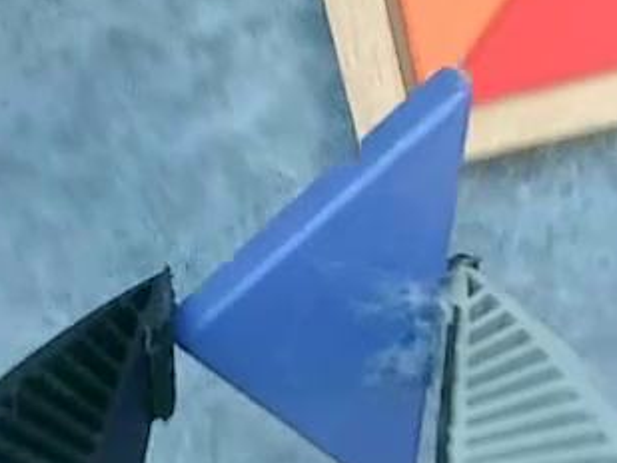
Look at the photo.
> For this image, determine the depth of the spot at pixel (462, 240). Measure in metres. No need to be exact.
Approx. 0.17 m
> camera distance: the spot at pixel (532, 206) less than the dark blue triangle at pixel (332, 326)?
Nope
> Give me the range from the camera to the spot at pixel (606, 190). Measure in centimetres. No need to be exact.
Approx. 17 cm
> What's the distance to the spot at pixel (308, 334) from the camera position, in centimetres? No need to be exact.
Approx. 13 cm
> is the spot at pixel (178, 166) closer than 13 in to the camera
Yep
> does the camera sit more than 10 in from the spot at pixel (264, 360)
Nope
